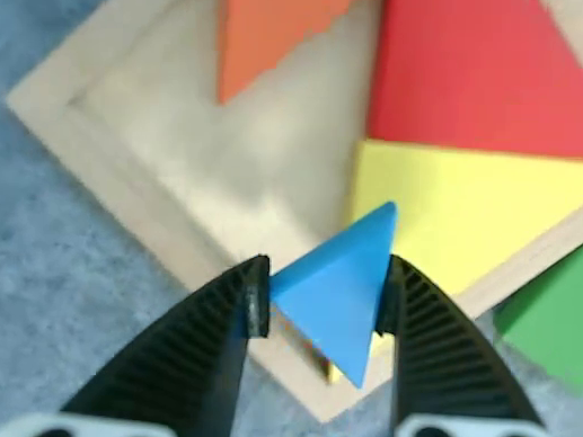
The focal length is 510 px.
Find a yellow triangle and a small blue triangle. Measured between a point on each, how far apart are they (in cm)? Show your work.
Yellow triangle: pixel (464, 211), depth ≈ 13.0 cm
Small blue triangle: pixel (337, 284), depth ≈ 11.1 cm
Gap in the image plane ≈ 3.6 cm
Depth gap = 13.0 − 11.1 = 1.9 cm
Straight-line distance = √(gap in the image plane² + depth gap²) = √(3.6² + 1.9²) = 4.1 cm
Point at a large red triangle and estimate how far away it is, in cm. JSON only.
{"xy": [476, 42], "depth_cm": 11.7}
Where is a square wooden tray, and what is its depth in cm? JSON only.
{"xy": [56, 118], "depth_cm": 12.2}
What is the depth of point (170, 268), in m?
0.133
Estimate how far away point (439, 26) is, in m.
0.116
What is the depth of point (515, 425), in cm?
7.5
